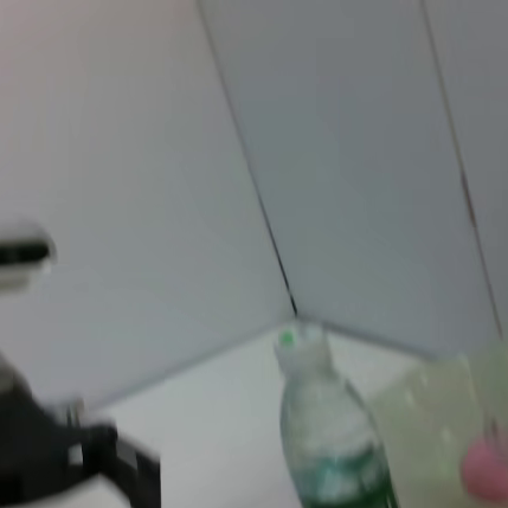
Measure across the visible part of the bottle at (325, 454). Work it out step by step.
True span ≈ 5.5 cm
Endpoints: (288, 465), (379, 439)
Span in pixels = √((379 − 288)² + (465 − 439)²) = 95 px
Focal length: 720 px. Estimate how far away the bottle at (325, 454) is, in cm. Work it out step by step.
Depth = focal length × true span ÷ span in pixels = 720 × 5.5 ÷ 95 = 41.7 cm
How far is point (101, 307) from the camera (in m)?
0.87
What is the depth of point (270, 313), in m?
0.98
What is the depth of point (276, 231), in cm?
93.4
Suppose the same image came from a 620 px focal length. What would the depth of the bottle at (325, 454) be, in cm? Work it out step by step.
Depth = focal length × true span ÷ span in pixels = 620 × 5.5 ÷ 95 = 35.9 cm
